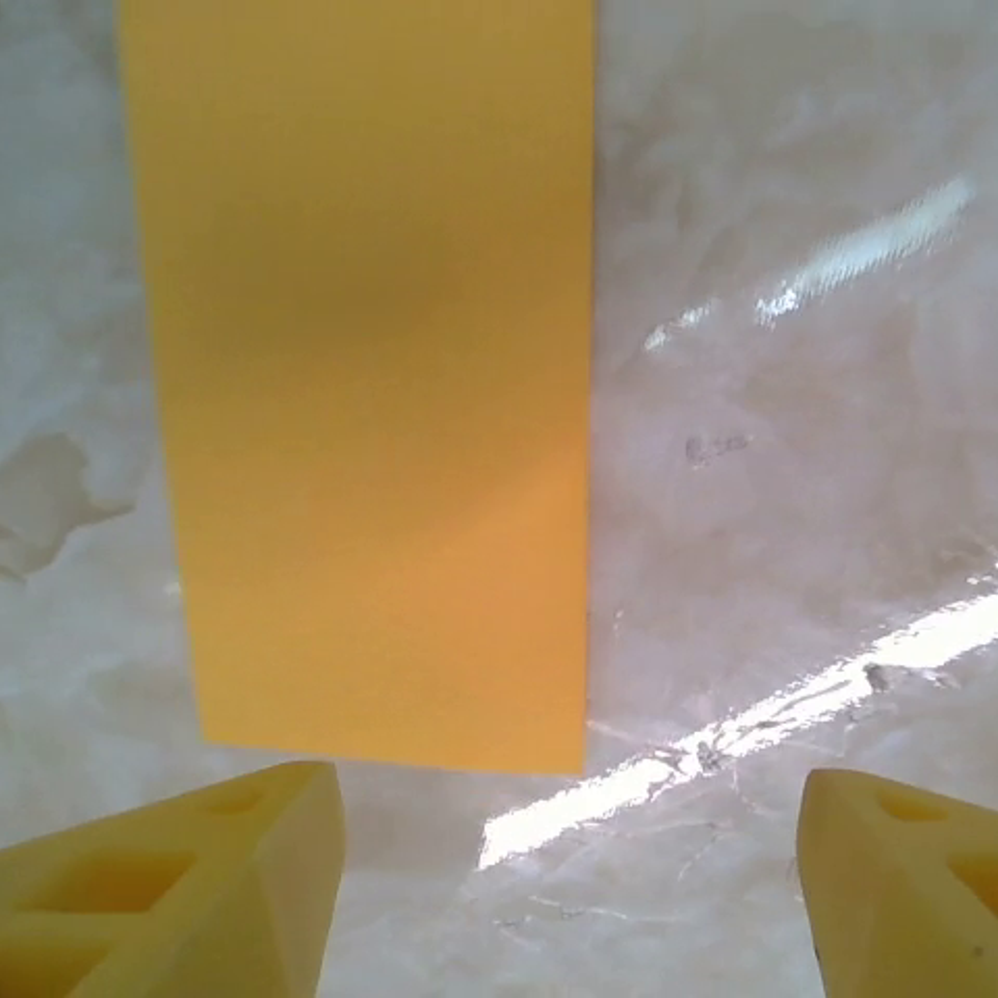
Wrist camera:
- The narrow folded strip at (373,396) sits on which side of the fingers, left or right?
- left
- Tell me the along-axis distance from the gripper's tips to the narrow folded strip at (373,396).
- 11.1 centimetres
